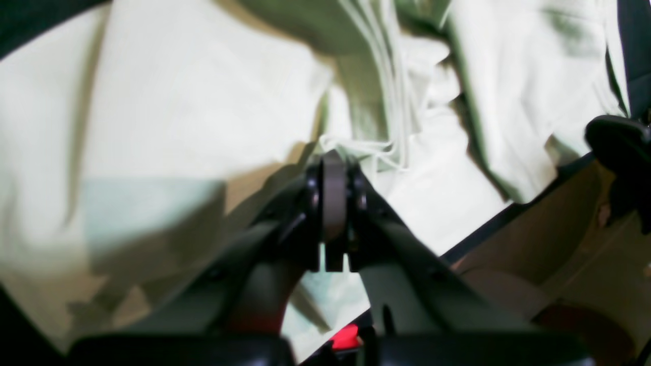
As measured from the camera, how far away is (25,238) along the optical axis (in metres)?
0.105

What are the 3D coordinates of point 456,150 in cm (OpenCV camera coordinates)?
(8.5, -2.4, 18.6)

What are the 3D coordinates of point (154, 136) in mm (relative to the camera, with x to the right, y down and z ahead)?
(-73, -20, 114)

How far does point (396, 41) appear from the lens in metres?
0.121

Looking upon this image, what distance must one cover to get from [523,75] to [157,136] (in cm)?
22.4

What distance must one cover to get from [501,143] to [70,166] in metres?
0.237

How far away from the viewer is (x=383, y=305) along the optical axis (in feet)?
0.272

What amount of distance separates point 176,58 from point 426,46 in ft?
0.403

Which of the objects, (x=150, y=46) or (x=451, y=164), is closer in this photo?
(x=150, y=46)

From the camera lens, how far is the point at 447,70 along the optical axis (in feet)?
0.521

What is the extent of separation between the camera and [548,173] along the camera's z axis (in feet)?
0.717

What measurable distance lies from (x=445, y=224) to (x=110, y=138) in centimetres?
19.7

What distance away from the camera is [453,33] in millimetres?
149

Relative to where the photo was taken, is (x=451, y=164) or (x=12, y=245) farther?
(x=451, y=164)

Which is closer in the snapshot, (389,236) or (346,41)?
(389,236)

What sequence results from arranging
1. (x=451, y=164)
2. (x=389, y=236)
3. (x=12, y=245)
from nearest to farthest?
(x=389, y=236) → (x=12, y=245) → (x=451, y=164)

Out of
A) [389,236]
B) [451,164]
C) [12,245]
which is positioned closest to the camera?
[389,236]

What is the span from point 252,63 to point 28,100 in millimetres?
82

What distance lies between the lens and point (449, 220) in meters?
0.199

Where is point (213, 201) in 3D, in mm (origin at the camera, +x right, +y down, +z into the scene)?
(-55, 7, 130)

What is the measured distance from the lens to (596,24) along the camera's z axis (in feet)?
0.635

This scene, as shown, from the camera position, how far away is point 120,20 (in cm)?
10.1
